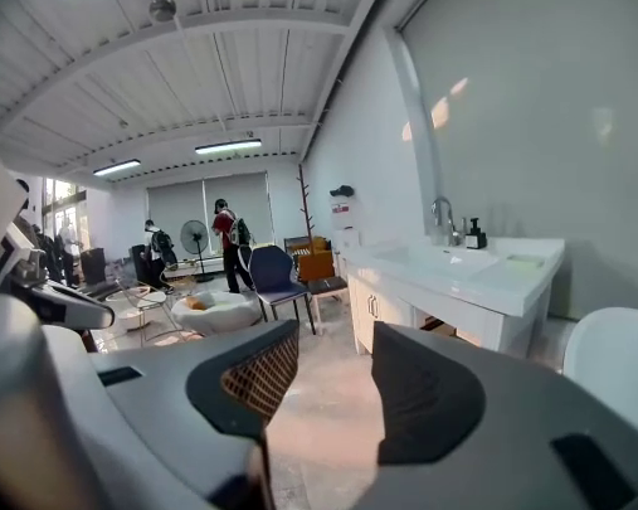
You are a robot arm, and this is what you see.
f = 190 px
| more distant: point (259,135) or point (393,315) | point (259,135) |
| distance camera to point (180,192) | 13 feet |
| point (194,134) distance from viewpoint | 9 feet |
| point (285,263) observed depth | 6 feet |
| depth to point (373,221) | 6 feet |
